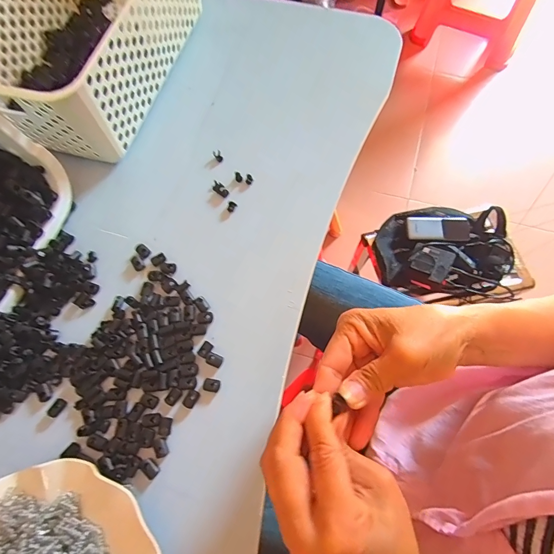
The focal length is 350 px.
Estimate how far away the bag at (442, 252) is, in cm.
74.5
